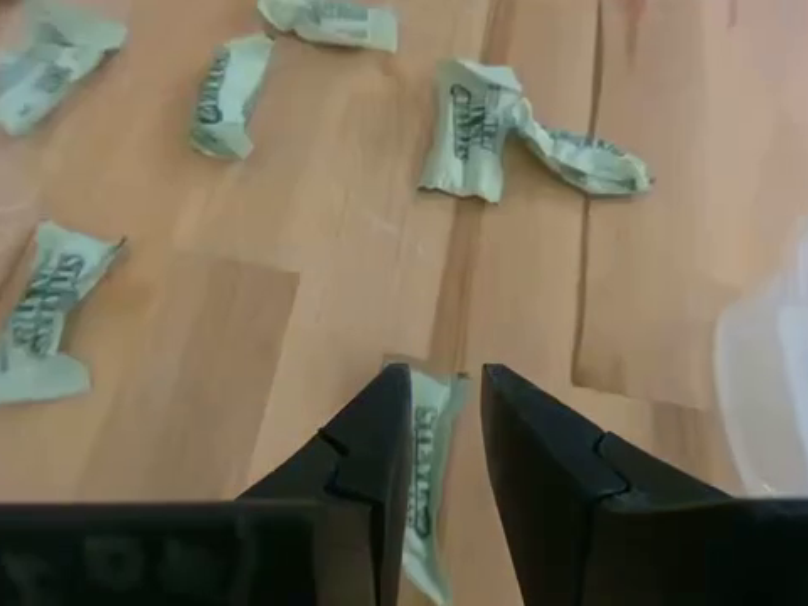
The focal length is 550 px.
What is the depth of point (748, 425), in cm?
16.2
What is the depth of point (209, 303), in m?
0.17
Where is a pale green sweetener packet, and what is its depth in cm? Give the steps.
Location: (17, 371)
Opposite edges: (16, 402), (62, 229)
Size in pixels = √((62 - 16)² + (402 - 229)²) = 179 px
Real size ≈ 5.1 cm
Distance = focal length · real size / size in pixels = 550 · 5.1 / 179 = 15.7 cm
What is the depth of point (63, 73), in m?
0.19
